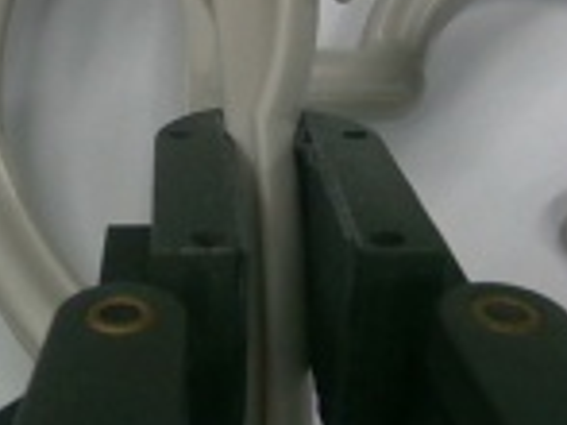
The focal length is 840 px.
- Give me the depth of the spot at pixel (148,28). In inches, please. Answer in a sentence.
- Seen from the camera, the spot at pixel (148,28) lies at a depth of 5.9 in.
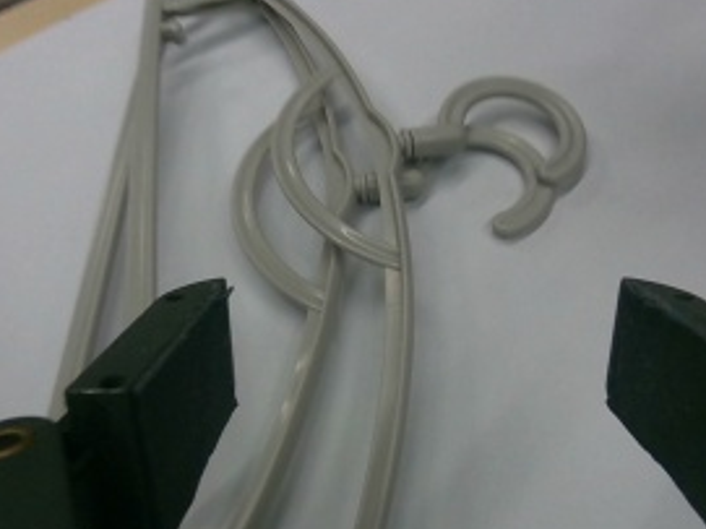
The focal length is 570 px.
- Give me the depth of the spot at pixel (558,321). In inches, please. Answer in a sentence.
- Seen from the camera, the spot at pixel (558,321) lies at a depth of 7.8 in.
